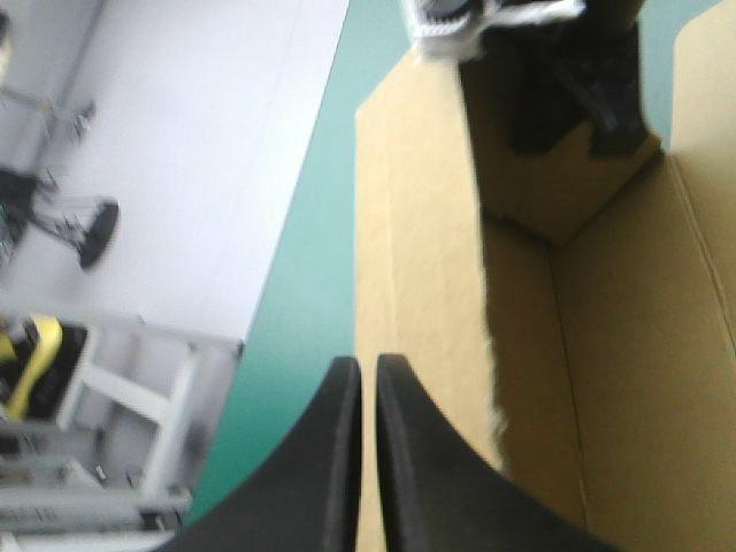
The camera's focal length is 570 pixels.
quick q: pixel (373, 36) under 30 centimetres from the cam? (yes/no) no
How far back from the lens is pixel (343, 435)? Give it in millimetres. Somewhere near 85 millimetres.
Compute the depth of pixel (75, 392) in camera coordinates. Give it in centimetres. That's 316.2 centimetres.
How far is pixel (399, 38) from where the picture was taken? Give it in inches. Estimated at 22.6 inches.
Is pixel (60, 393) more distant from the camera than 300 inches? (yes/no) no
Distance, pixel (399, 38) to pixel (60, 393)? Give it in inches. Roughly 131.4 inches.
